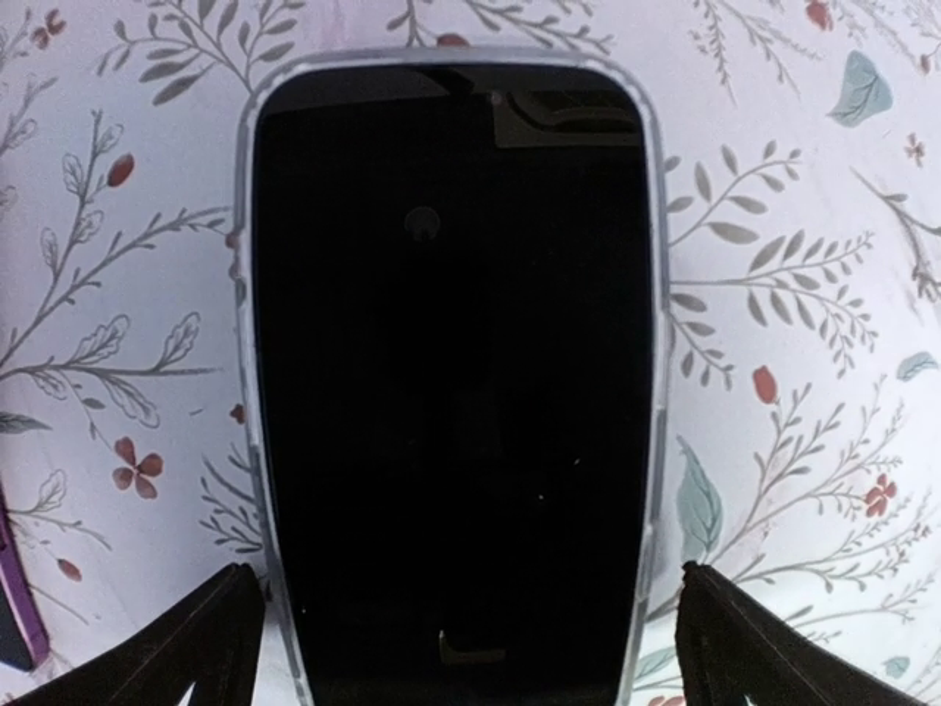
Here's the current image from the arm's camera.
(1) What distance along the pointing axis separates the jaws from the phone located at x=449, y=383? Round it.
Solution: approximately 1 centimeter
